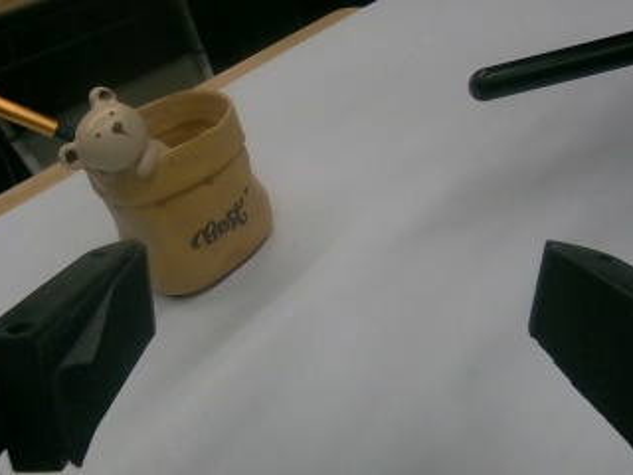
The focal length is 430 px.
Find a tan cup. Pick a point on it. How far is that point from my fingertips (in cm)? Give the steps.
Where the fingertips would meet: pixel (338, 267), depth: about 11.4 cm
Tan cup: pixel (194, 208), depth: about 19.7 cm
Forward = object depth - fingertip depth = 19.7 - 11.4 = 8.3 cm
Right of the fingertips: about -5.9 cm
Down from the fingertips: about -2.1 cm
Straight-line distance = sqrt(forward^2 + right^2 + down^2) = sqrt(8.3^2 + (-5.9)^2 + (-2.1)^2) = 10.4 cm
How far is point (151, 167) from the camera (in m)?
0.177
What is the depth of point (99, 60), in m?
1.520
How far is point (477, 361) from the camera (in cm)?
16.4
